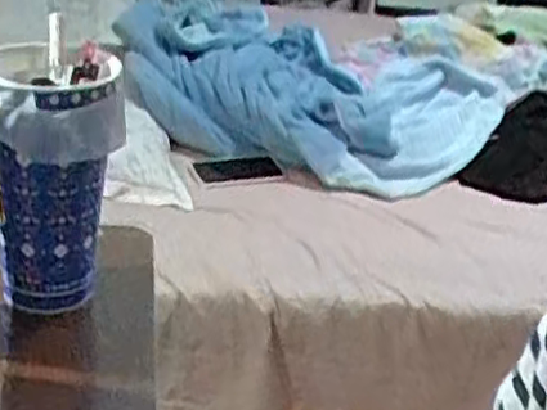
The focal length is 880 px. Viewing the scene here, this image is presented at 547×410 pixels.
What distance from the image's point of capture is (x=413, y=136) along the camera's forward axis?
168.8cm

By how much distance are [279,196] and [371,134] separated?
9.69 inches

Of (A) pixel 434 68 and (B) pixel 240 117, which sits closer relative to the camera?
(B) pixel 240 117

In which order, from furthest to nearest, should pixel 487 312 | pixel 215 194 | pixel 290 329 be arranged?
pixel 215 194, pixel 487 312, pixel 290 329

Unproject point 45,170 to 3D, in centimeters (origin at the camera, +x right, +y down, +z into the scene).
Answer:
(-13.5, -2.1, 51.5)

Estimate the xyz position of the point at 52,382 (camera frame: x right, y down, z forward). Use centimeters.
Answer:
(-13.0, 10.4, 51.1)

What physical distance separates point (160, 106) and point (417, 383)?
2.237ft

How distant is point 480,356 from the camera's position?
4.435ft

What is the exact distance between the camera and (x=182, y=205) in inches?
57.00

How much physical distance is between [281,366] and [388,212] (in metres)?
0.39

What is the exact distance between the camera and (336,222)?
1.44 m

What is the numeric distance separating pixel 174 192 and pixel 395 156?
43.4cm

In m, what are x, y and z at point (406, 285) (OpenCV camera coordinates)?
(0.193, 0.118, 1.288)

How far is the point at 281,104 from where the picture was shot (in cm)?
161.0

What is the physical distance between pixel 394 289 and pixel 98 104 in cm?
82.6

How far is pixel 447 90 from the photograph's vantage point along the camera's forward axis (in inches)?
74.16

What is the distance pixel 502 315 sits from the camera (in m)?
1.35

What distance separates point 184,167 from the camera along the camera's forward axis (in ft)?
4.99

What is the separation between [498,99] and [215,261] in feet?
2.93

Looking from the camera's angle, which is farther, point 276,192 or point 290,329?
point 276,192

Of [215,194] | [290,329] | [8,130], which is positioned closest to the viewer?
[8,130]

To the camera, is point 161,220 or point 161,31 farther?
point 161,31

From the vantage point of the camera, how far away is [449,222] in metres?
1.47
